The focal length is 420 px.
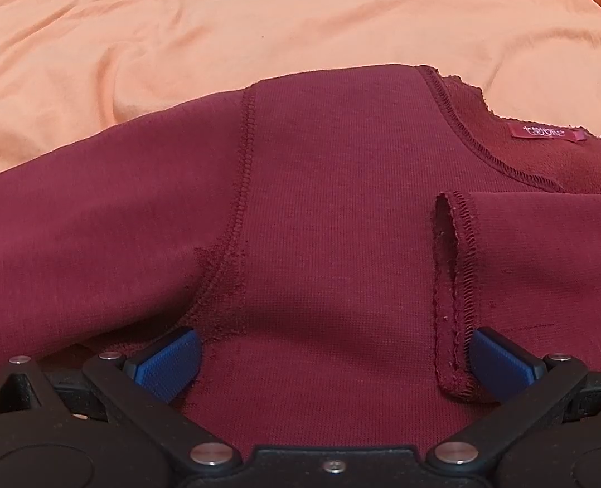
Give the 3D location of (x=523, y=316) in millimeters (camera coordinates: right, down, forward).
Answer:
(82, 27, 137)

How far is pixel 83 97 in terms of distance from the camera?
23.7 centimetres

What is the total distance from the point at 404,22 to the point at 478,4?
0.133 meters

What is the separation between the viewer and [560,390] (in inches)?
2.89

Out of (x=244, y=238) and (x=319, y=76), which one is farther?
(x=319, y=76)

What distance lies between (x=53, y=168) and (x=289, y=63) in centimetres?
16.4

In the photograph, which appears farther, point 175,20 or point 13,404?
point 175,20

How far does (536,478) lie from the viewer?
0.048 metres

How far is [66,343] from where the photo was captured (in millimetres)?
126

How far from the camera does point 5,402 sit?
74mm

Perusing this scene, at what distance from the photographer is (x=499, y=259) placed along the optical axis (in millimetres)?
147

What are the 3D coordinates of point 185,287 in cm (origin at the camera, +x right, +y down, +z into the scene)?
(-4.1, 1.5, 14.5)

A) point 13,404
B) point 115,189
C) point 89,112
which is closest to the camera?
point 13,404

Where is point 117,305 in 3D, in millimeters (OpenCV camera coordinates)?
(-64, 21, 134)

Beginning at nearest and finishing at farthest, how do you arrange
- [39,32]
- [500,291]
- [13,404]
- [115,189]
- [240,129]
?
[13,404] < [500,291] < [115,189] < [240,129] < [39,32]

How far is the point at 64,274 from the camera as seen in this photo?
13.4 cm

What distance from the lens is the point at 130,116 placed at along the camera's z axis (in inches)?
8.80

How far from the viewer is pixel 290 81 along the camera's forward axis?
20.0 centimetres

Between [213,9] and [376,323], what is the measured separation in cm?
33.7

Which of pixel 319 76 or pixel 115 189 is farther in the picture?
pixel 319 76

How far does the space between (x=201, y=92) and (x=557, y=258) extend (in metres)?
0.209

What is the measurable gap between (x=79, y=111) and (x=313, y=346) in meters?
0.206

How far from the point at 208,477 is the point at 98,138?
18.4 centimetres
